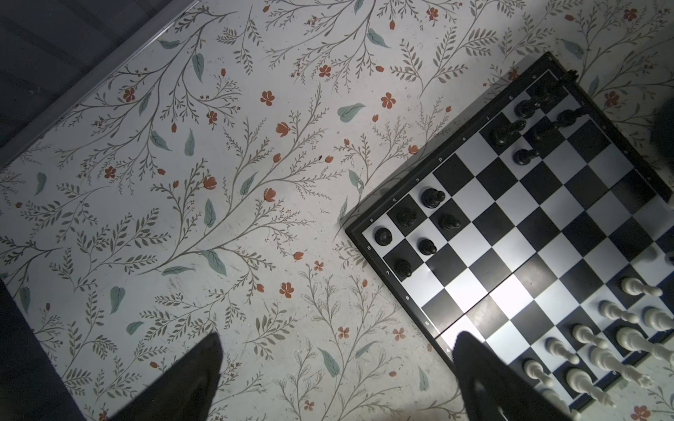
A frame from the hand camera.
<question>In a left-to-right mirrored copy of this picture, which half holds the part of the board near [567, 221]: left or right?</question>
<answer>left</answer>
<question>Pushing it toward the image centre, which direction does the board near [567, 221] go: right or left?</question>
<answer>left</answer>
